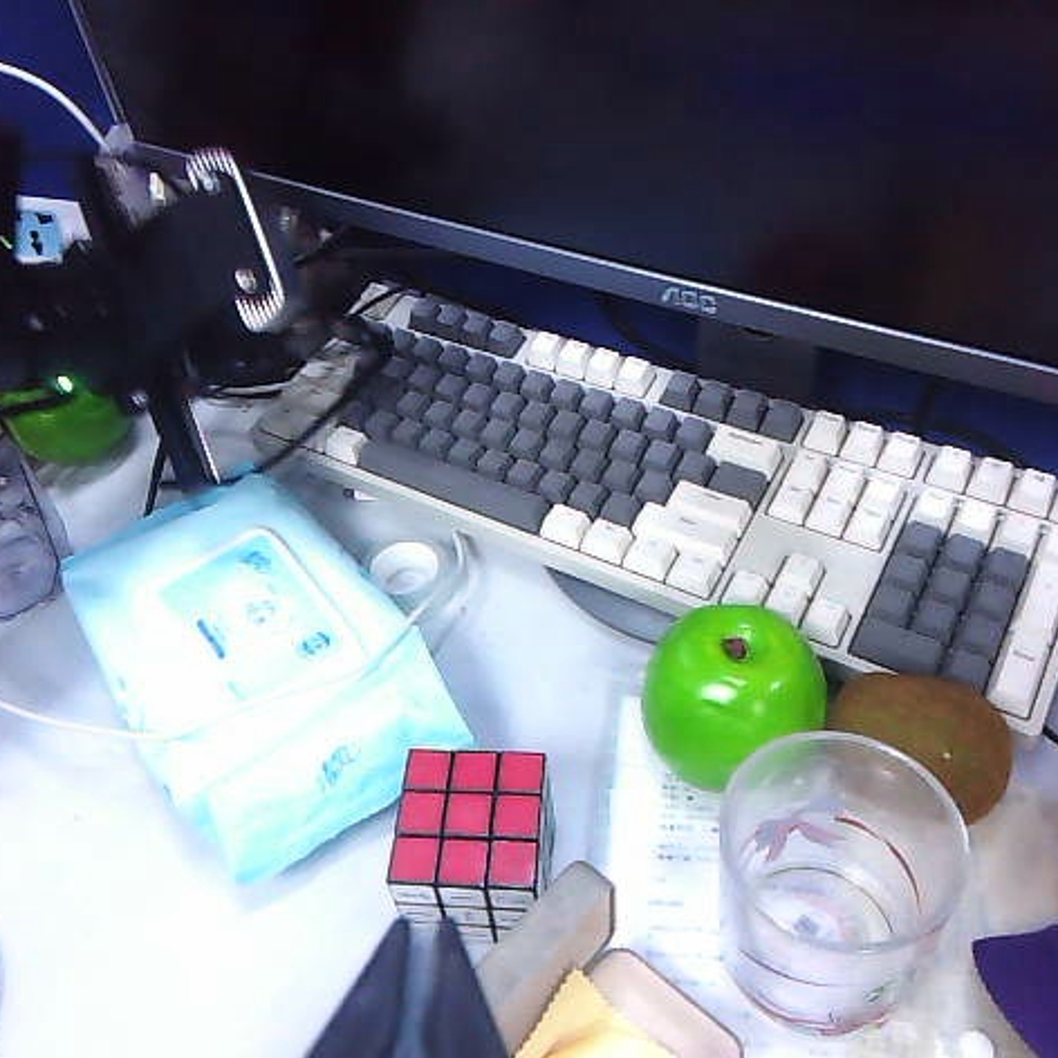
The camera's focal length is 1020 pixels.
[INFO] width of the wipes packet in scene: 12.3 centimeters
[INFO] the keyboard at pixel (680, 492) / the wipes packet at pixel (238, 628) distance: 22.9 centimeters
